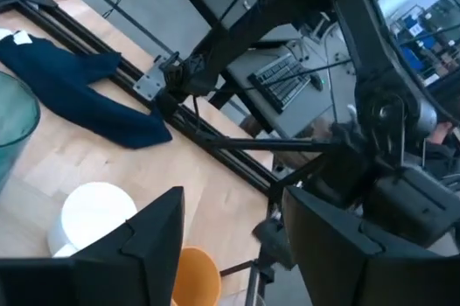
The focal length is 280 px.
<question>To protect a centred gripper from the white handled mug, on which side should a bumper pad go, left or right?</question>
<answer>Left</answer>
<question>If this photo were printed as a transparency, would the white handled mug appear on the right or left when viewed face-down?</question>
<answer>Right</answer>
